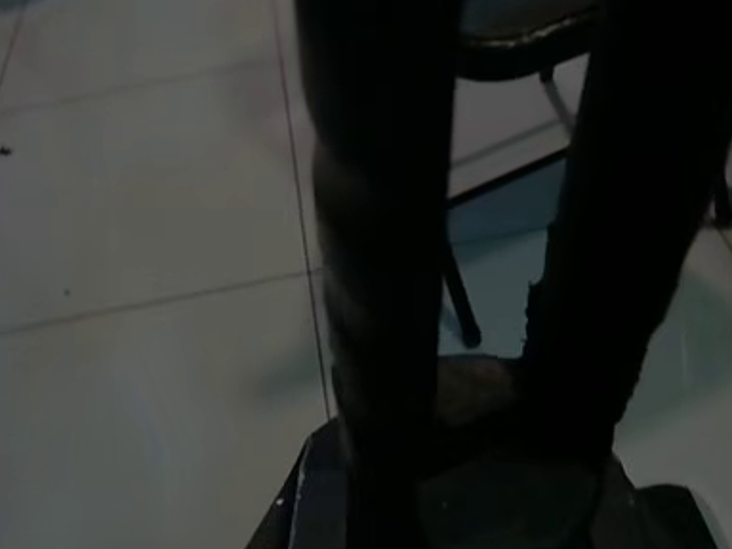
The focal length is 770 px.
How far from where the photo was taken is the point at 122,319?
3.451 ft

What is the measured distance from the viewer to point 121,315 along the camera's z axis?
1.055 m

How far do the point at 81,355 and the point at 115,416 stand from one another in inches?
4.67

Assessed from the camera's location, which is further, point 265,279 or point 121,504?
point 265,279

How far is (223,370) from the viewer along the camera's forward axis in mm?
970

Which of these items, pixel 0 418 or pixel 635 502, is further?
pixel 0 418

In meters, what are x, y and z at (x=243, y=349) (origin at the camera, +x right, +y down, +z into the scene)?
(-0.157, 0.097, 0.990)

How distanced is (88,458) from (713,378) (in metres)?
0.724

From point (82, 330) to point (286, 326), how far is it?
28.1 cm

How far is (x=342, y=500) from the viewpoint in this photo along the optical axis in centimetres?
7.5

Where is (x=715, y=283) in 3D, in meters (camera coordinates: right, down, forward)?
(0.424, 0.011, 0.940)

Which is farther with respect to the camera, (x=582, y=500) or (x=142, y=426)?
(x=142, y=426)

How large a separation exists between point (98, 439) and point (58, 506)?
87mm

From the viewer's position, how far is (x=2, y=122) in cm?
140.4

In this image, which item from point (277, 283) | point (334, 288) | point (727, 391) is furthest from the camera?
point (277, 283)

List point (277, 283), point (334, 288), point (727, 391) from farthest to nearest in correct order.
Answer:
point (277, 283) > point (727, 391) > point (334, 288)

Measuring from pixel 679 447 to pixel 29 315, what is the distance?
0.848 meters

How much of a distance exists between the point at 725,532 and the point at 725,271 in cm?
33.3

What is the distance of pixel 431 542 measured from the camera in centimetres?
6.9

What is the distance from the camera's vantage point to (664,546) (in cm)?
7.3

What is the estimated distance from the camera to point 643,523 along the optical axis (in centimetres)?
7.6

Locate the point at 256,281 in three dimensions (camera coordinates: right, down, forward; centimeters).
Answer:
(-15.1, 1.0, 106.7)

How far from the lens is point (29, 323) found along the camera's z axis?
1068 mm
